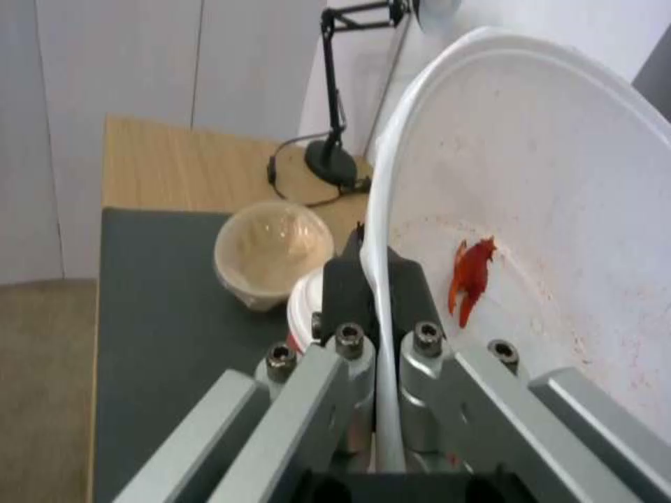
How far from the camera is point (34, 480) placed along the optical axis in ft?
2.90

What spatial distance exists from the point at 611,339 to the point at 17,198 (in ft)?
4.82

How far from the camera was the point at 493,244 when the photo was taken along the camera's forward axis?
194 millimetres

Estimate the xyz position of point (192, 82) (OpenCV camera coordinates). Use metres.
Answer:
(-0.479, -0.421, 1.127)

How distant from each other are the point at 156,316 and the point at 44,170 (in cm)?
94.8

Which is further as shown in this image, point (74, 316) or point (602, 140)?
point (74, 316)

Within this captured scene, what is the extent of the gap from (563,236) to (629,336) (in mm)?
52

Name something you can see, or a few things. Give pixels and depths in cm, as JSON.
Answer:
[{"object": "bowl", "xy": [559, 209], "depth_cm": 18.7}, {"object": "red scrap", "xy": [472, 276], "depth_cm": 18.3}]

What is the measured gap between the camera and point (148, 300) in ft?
1.51

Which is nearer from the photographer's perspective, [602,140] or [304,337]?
[602,140]

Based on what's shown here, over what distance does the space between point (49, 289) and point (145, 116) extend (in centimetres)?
60.4

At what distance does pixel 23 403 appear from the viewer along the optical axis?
3.216ft

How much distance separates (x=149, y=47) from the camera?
1.03 meters

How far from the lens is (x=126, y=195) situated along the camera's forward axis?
1.860 ft

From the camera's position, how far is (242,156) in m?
0.77

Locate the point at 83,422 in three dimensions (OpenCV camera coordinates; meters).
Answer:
(-0.752, 0.385, 1.000)

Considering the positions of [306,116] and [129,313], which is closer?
[129,313]

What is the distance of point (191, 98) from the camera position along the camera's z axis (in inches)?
45.24
